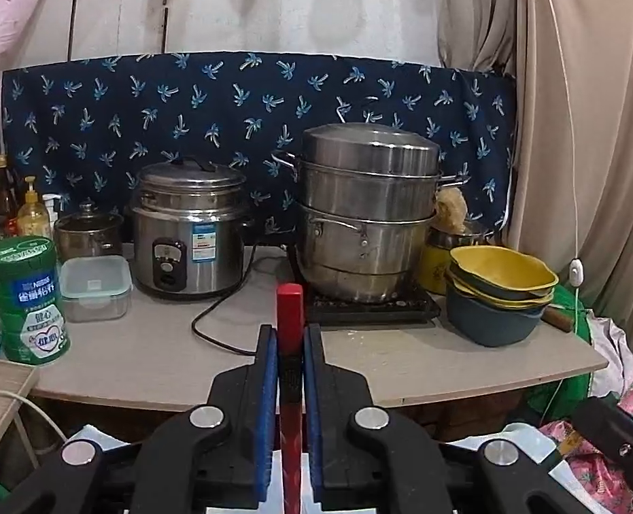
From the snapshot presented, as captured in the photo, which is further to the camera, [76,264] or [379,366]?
[76,264]

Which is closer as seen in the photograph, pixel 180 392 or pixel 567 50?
pixel 180 392

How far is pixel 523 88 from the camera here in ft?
3.157

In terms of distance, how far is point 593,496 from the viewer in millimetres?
648

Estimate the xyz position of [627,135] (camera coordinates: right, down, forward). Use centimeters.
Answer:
(94.1, -33.7, 95.7)

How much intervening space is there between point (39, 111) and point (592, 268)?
171.5 cm

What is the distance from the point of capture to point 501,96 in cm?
104.2

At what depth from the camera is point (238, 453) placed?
0.071 metres

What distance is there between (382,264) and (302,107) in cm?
47.0

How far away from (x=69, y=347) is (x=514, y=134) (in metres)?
1.179

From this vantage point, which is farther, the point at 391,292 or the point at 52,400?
the point at 391,292

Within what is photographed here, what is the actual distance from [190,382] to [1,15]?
3.200 feet

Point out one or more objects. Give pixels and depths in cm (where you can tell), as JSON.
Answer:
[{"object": "red chopstick", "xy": [291, 465]}, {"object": "rice cooker", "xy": [190, 237], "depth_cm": 77.4}, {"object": "steel steamer pot", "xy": [366, 210], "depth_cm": 72.9}, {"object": "green tin", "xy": [24, 298], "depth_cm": 50.9}, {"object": "counter", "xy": [424, 363], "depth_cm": 70.6}]

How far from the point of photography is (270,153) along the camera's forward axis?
102.7 centimetres

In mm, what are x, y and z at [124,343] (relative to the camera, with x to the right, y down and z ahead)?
(-329, 155, 662)

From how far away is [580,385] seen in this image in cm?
81.4

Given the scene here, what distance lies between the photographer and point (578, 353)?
74.7 cm

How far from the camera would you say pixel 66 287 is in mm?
680
